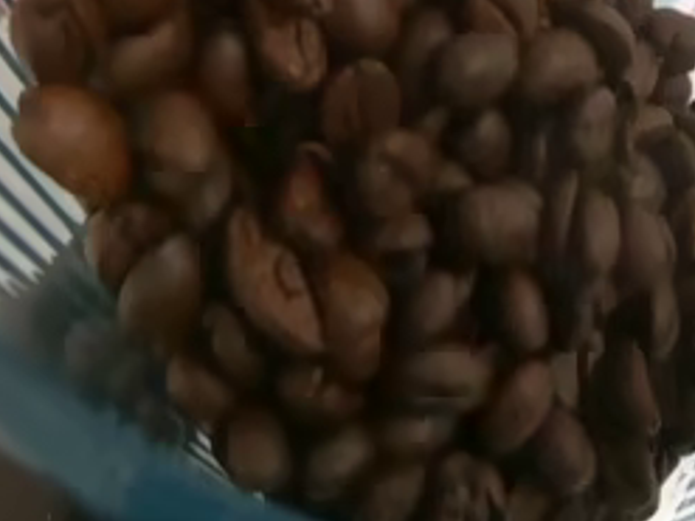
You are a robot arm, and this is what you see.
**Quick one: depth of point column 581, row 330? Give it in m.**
approximately 0.104 m

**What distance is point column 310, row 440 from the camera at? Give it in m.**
approximately 0.100 m

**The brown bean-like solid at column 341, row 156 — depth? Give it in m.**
approximately 0.101 m

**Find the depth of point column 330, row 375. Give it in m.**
approximately 0.100 m

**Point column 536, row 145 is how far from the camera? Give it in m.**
approximately 0.103 m

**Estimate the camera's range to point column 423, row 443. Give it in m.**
approximately 0.099 m

